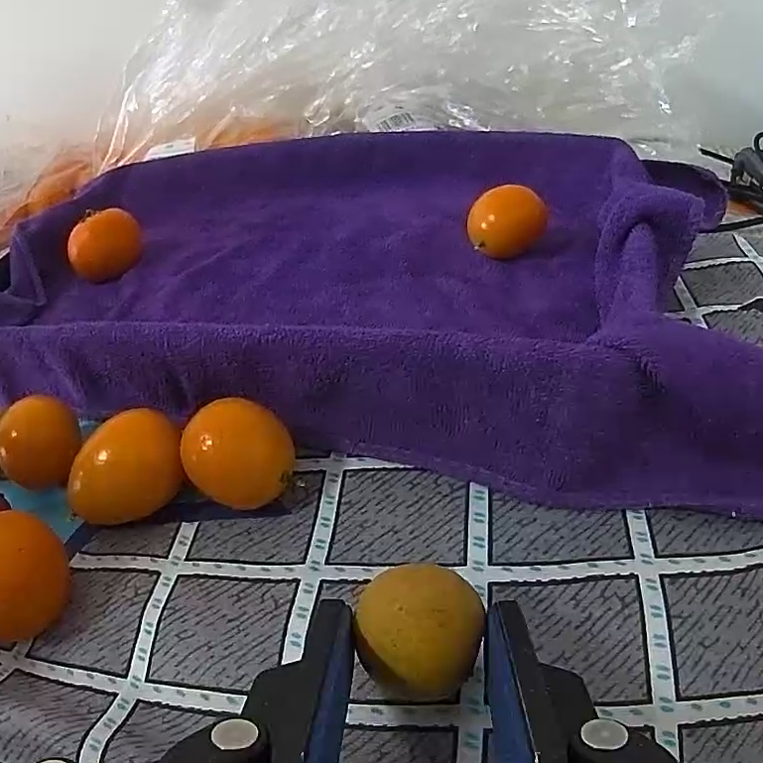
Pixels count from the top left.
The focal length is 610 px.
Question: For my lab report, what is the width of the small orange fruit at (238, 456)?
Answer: ~3.3 cm.

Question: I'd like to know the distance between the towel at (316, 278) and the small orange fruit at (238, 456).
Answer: ~12.3 cm.

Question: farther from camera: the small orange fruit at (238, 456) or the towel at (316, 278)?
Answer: The towel.

